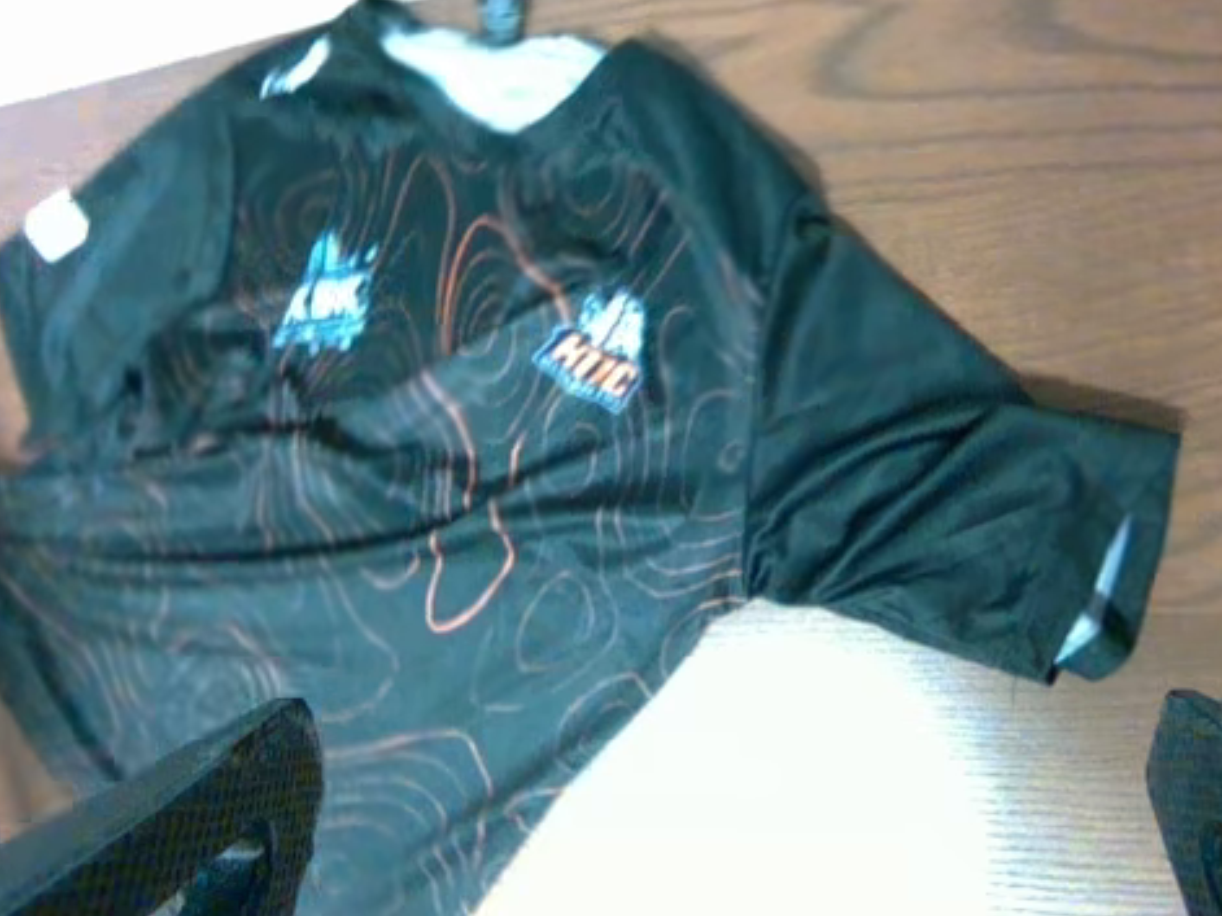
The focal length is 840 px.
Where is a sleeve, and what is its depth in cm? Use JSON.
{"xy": [958, 509], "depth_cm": 38.5}
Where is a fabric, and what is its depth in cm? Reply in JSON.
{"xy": [496, 395], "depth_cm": 46.9}
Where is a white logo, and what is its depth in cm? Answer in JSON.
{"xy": [325, 320], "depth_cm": 51.0}
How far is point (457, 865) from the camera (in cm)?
47.0
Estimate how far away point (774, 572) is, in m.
0.41
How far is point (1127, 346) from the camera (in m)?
0.37
